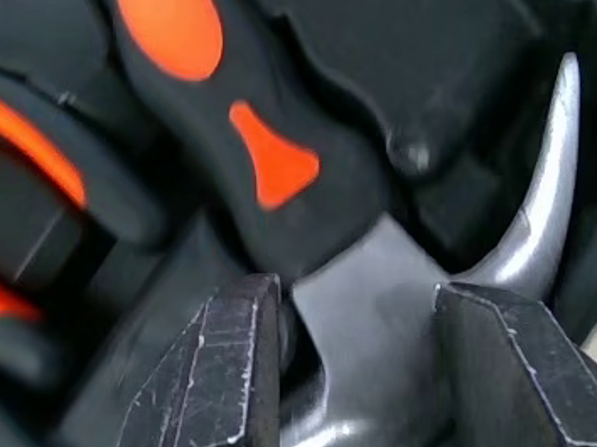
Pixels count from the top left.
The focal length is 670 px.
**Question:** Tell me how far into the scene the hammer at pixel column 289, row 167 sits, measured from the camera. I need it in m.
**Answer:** approximately 0.122 m

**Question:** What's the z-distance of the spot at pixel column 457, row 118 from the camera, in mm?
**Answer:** approximately 122 mm

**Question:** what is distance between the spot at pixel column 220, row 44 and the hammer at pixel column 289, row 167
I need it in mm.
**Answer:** approximately 30 mm

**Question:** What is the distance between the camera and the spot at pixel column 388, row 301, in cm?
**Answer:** approximately 11.4 cm

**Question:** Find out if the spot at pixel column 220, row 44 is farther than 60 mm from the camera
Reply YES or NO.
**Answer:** YES

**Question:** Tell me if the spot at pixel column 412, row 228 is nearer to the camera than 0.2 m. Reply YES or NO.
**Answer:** YES

